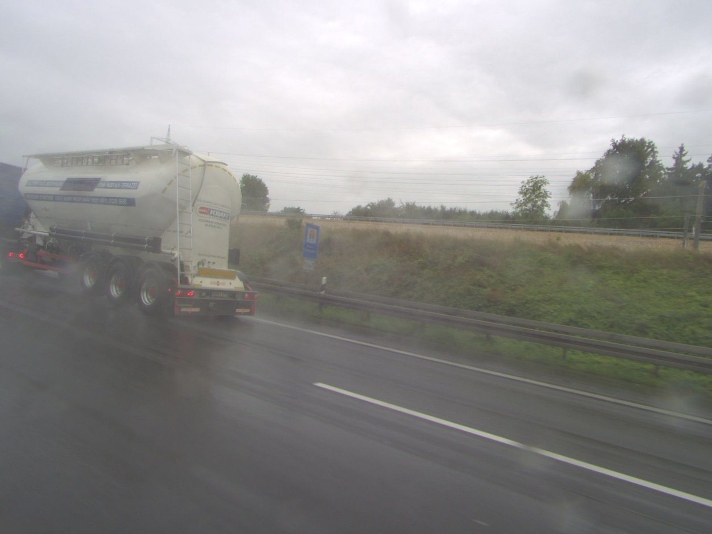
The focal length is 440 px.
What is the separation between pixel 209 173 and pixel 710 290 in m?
15.1

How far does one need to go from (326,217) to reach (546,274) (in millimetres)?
8585

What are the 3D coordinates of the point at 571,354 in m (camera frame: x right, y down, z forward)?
(6.06, 2.37, 11.94)

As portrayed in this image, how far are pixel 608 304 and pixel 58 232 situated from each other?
16820 millimetres

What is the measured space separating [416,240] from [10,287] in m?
15.8

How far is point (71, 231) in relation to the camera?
40.7 feet

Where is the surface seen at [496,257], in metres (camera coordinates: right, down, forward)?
(6.14, -0.40, 18.77)

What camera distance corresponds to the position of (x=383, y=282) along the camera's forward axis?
1797 centimetres

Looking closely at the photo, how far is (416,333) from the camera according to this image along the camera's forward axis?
1247 centimetres

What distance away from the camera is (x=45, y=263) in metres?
12.9

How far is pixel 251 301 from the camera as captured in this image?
33.6 feet

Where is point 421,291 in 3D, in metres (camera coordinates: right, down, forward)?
(2.54, 0.92, 16.77)

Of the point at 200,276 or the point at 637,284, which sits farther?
the point at 637,284

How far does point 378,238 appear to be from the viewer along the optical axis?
2167 centimetres

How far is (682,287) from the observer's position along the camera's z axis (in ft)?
44.9

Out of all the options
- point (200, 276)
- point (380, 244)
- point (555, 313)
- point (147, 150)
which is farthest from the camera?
point (380, 244)

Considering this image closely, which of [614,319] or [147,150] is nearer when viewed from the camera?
[147,150]

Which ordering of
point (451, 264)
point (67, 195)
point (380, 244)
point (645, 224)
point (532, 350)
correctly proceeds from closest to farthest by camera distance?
point (532, 350) < point (67, 195) < point (451, 264) < point (380, 244) < point (645, 224)

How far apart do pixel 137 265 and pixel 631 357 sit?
11.6 metres

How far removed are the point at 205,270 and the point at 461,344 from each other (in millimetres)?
6701

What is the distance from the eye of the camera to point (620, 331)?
12.3 metres

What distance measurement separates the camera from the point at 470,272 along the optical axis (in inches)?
676

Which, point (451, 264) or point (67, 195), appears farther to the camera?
point (451, 264)
